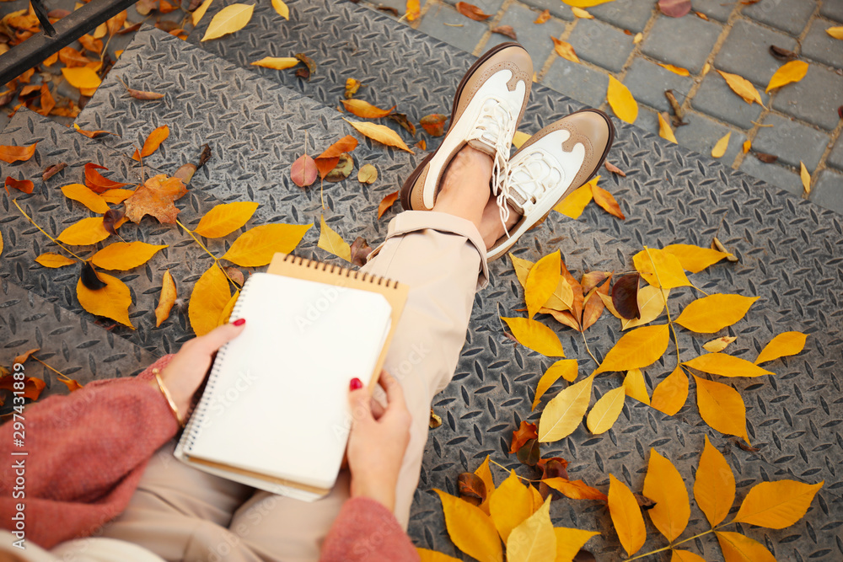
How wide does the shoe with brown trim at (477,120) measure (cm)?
9.2 cm
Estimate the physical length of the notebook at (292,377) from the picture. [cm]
20.3 cm
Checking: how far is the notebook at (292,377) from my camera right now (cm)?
47.0 cm
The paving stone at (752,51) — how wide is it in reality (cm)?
9.2 cm
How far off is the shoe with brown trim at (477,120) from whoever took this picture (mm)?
731 mm
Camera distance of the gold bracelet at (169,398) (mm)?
445 mm
